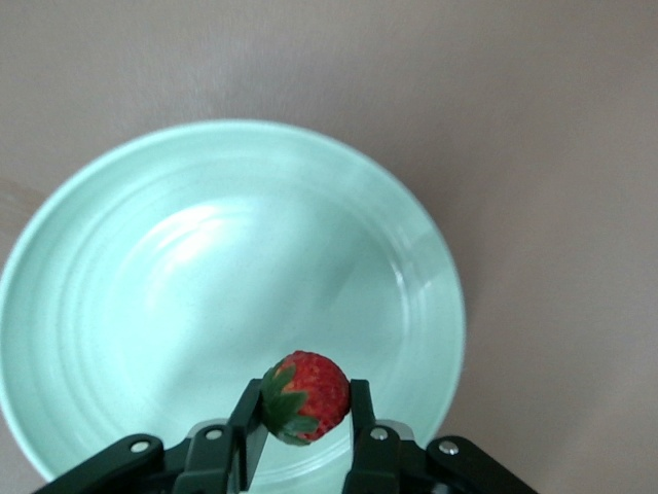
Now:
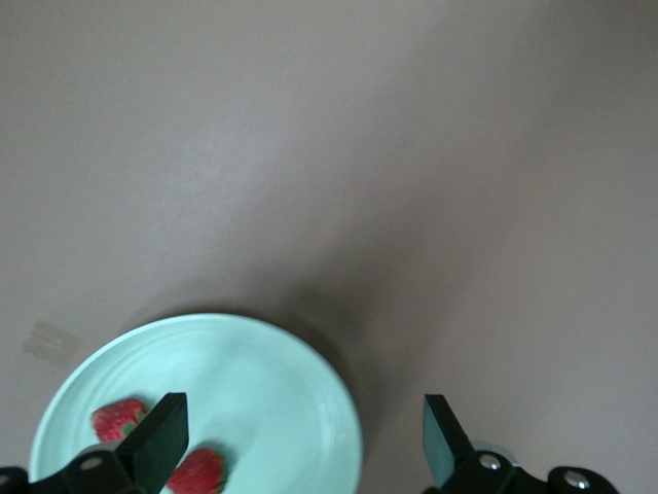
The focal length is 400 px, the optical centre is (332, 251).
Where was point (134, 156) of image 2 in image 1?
out of view
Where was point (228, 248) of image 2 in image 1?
[245, 38]
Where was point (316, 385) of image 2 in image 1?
[396, 241]
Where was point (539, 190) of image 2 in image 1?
out of view
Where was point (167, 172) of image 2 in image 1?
out of view
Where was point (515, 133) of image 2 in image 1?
out of view
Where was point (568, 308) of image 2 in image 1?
out of view
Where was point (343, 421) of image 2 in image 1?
[442, 290]
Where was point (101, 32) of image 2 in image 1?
out of view
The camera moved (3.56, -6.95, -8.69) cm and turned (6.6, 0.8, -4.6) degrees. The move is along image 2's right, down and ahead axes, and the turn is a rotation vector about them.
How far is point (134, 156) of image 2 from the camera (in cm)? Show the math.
In image 1: out of view, so can't triangulate
Depth ≈ 24.4 cm
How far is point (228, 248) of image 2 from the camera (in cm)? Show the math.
In image 1: (245, 38)
Lens distortion: small
Without the rotation = (245, 38) rotated by (-6.6, -0.8, 4.6) degrees = (259, 87)
Shift in y = 87 - 248 = -161 px
Pixels from centre = 87 - 251 = -164 px
Depth = (focal length * move down - pixels from centre * move ahead) / shift = (400 * (-6.95) - (-164) * (-8.69)) / (-161) = (-2780 - 1425.16) / (-161) = -4205.16 / (-161) = 26.1 cm
